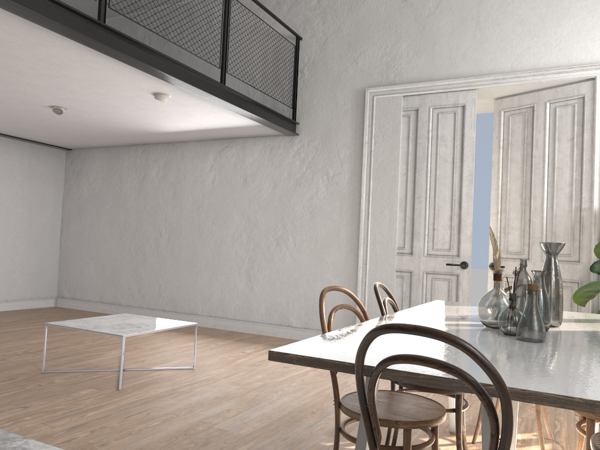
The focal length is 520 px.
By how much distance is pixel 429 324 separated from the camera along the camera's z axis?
7.40ft

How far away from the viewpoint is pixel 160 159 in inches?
288

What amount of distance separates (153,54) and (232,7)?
314cm

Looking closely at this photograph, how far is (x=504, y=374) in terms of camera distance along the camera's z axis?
1351 millimetres

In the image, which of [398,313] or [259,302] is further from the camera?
[259,302]

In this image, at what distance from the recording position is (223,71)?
4.95 metres

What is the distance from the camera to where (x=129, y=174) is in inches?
298

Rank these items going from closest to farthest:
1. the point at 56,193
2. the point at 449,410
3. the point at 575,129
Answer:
the point at 449,410, the point at 575,129, the point at 56,193

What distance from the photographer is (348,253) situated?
593cm

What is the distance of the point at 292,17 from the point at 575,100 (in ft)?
11.1

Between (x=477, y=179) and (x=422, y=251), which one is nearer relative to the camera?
(x=422, y=251)

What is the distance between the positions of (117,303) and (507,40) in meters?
6.06

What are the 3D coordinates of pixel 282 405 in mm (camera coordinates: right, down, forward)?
(-123, 1208, 3572)

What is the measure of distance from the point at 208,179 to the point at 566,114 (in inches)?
167

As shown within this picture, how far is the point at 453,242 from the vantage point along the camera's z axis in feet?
17.8

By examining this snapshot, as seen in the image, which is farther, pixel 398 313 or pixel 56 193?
pixel 56 193

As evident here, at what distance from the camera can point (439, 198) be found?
18.2 feet

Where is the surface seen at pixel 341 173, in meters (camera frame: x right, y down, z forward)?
(0.49, -0.65, 6.02)

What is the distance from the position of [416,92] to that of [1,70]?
3998 mm

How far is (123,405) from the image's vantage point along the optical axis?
11.2ft

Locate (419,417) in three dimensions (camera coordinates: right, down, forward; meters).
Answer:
(0.47, 0.73, 2.02)

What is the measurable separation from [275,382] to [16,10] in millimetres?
3140

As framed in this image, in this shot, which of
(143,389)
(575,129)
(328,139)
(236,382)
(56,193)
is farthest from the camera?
(56,193)
